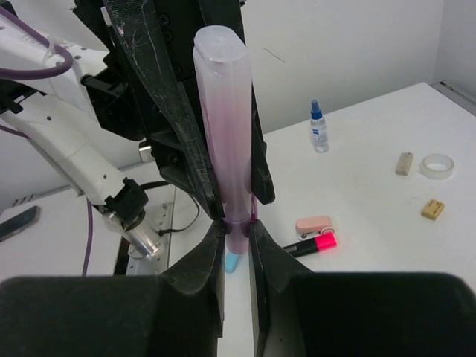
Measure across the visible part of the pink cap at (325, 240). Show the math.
Actual size ≈ 3.2 cm
Edge pixels: (316, 244), (334, 238)
Size in pixels = √((334 - 316)² + (244 - 238)²) = 19 px
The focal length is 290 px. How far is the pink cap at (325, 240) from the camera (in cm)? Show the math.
Distance from the camera = focal length × actual size / size in pixels = 290 × 3.2 / 19 = 48.8 cm
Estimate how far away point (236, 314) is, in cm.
46.0
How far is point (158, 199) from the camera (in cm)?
73.1
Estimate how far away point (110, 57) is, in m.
0.255
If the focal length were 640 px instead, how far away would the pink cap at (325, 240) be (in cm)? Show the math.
Distance from the camera = focal length × actual size / size in pixels = 640 × 3.2 / 19 = 107.8 cm
